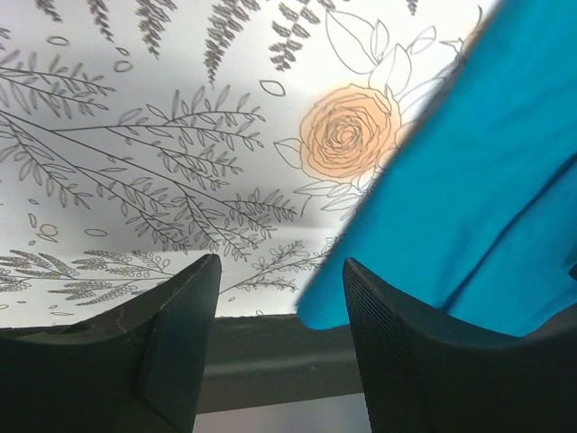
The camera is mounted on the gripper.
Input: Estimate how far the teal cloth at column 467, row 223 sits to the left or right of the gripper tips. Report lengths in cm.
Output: Should be 9.8 centimetres right.
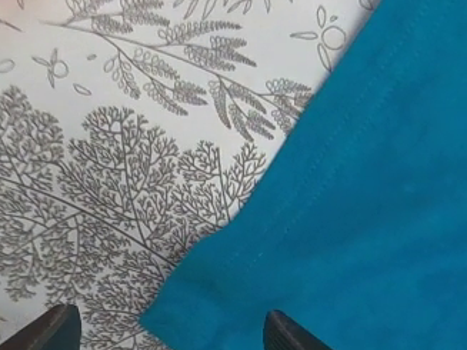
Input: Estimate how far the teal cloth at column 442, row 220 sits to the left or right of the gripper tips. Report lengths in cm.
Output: Should be 9.5 centimetres right.
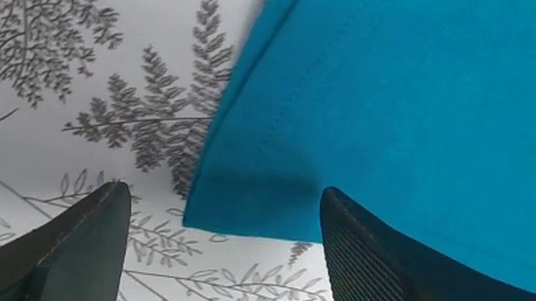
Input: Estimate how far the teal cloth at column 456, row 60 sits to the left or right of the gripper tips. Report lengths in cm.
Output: Should be 6.3 centimetres right.
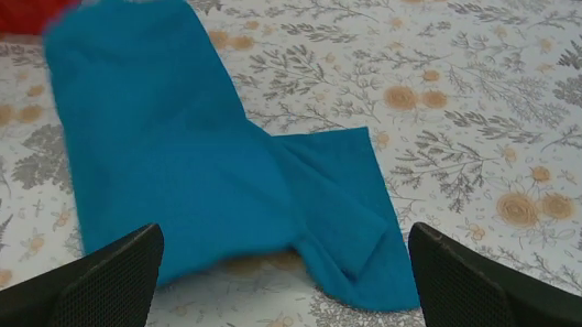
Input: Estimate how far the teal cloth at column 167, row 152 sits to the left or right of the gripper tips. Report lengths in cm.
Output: Should be 12.1 centimetres left.
